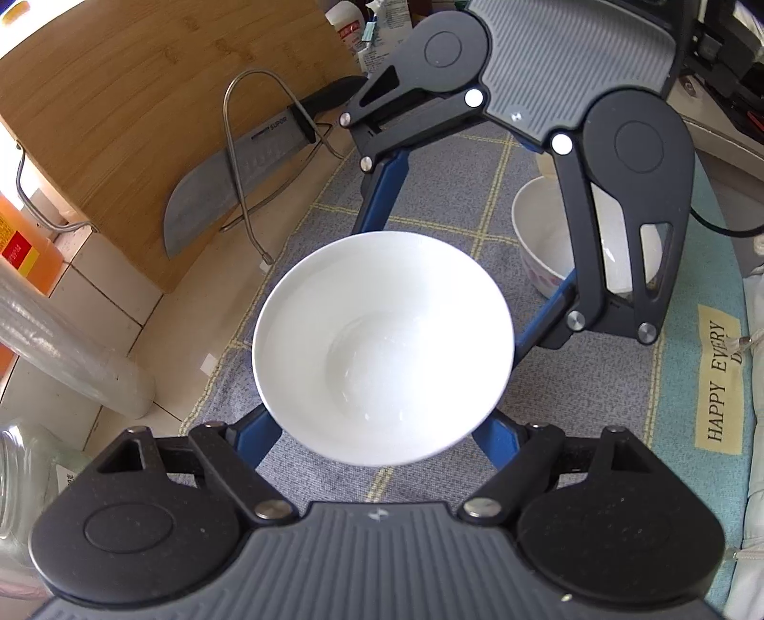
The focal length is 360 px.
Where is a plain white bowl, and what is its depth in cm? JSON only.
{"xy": [385, 348], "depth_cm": 16.7}
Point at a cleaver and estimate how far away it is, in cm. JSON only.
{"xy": [244, 164], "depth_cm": 26.5}
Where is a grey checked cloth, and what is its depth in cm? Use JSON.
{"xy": [445, 190], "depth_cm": 31.0}
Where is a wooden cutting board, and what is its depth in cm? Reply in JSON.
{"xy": [143, 110], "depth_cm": 19.0}
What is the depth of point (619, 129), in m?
0.085
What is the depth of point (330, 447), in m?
0.124
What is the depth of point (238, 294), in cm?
29.5
